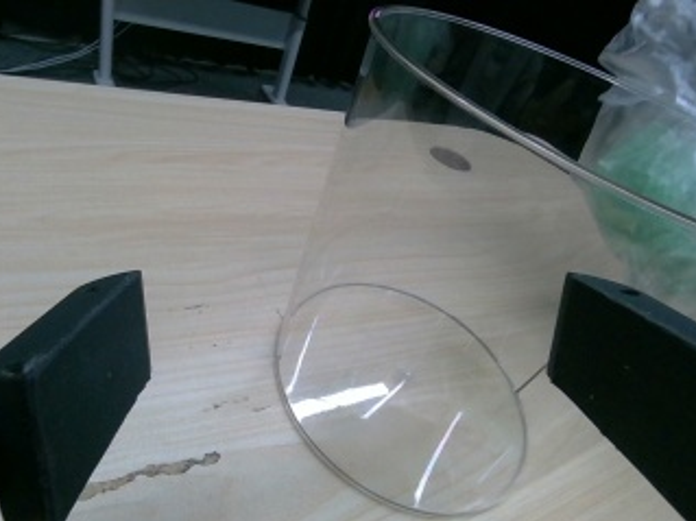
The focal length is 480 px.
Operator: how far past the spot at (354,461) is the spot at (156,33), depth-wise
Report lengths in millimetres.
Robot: 1856 mm.
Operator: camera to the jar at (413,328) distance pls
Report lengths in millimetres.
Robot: 146 mm.
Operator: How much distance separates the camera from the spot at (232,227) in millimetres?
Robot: 301 mm.
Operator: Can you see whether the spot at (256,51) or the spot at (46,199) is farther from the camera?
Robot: The spot at (256,51).
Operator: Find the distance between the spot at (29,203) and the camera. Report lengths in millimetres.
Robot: 252 mm.
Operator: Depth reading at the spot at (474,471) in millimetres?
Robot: 181 mm.
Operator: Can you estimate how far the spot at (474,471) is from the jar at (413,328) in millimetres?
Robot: 74 mm.
